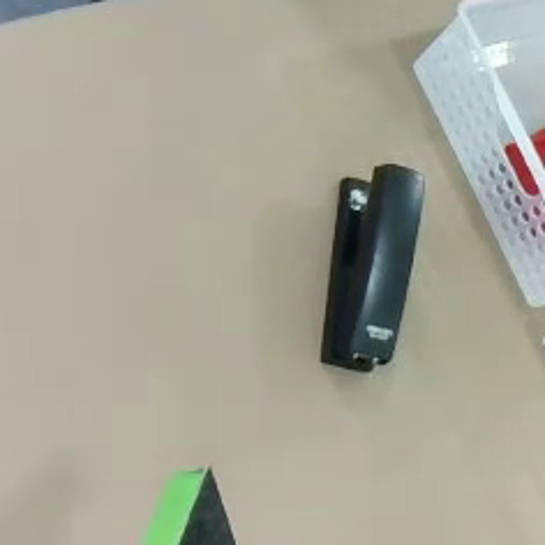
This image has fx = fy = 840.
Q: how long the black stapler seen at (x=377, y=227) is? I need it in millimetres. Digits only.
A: 118
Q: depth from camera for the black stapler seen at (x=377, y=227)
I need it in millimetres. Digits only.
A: 468
